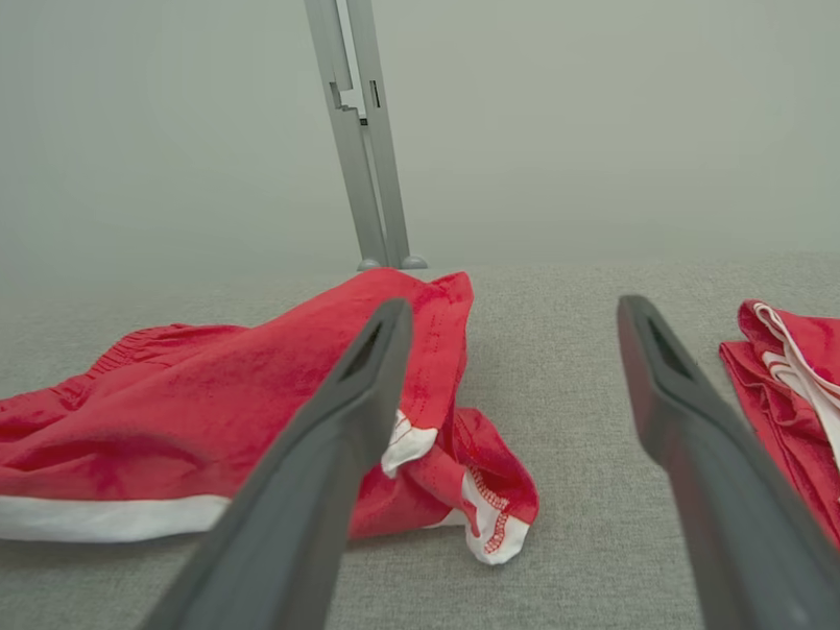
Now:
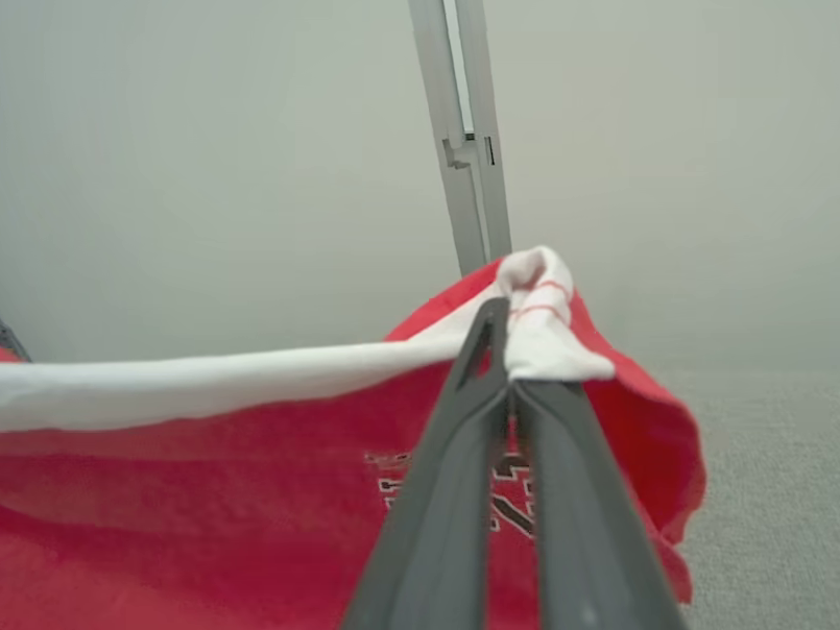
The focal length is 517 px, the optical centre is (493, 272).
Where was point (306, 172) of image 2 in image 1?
[196, 121]
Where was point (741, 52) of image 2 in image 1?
[585, 12]
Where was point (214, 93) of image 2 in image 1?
[97, 41]
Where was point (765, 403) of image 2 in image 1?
[599, 269]
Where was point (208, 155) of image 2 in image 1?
[90, 106]
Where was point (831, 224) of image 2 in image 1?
[664, 161]
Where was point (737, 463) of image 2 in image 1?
[573, 300]
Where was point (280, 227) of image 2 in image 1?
[169, 179]
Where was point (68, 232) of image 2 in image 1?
out of view
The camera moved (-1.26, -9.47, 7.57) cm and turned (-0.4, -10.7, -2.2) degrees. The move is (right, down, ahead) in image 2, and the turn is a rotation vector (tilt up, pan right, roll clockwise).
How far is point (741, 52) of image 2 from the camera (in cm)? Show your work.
Same point in image 1: (585, 12)
Lens distortion: small
Without the rotation = (585, 12) rotated by (0.4, 10.7, 2.2) degrees = (701, -1)
Parallax in y = -1 - 52 = -53 px
Pixels from centre = -1 - 272 = -273 px
Depth = (focal length × move down - pixels from centre × move ahead) / parallax = (517 × (-9.47) - (-273) × 7.57) / (-53) = (-4895.99 - (-2066.61)) / (-53) = -2829.38 / (-53) = 53.4 cm
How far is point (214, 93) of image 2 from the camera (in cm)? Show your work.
Same point in image 1: (97, 41)
Lens distortion: too large to triangulate
Depth ≈ 68.1 cm
